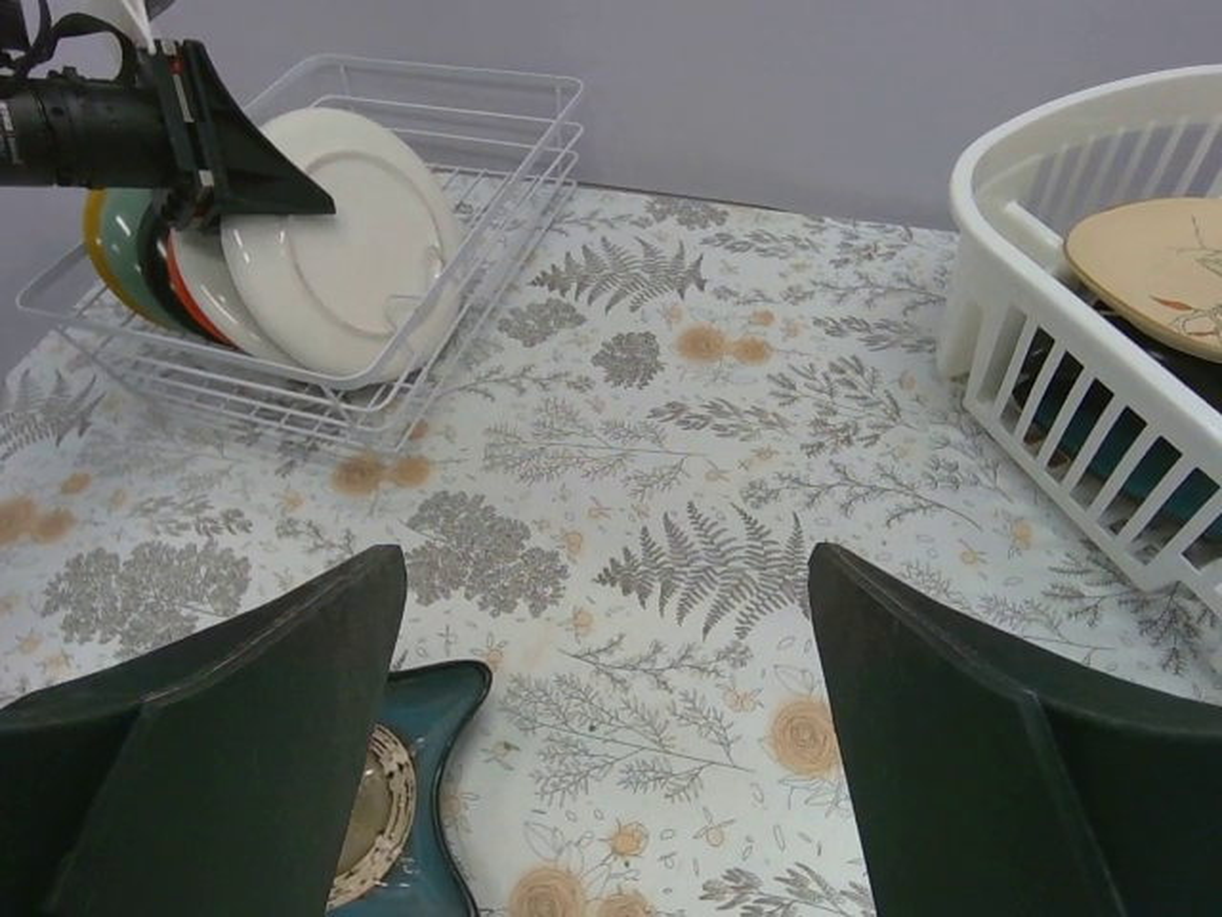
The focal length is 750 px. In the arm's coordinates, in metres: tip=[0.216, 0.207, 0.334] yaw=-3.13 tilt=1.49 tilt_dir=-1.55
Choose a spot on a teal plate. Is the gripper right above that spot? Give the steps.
Teal plate: pixel (430, 702)
Spot straight below the gripper: (676, 840)
Offset right in the picture ≈ -0.139 m
Offset up in the picture ≈ 0.071 m
Picture right, in the arm's axes = (cos(yaw), sin(yaw)) = (cos(-3.13), sin(-3.13)) = (-1.000, -0.012)
Picture up, in the arm's axes = (-sin(yaw), cos(yaw)) = (0.012, -1.000)
Move = offset right × picture right + offset up × picture up = -0.139 × (-1.000, -0.012) + 0.071 × (0.012, -1.000) = (0.140, -0.069) m
New position = tip + move = (0.216, 0.207) + (0.140, -0.069) = (0.356, 0.138) m
Length of the move = √(0.140² + (-0.069)²) = 0.156 m
Lined up (within 0.02 m)? 0.156 ≥ 0.02, so no
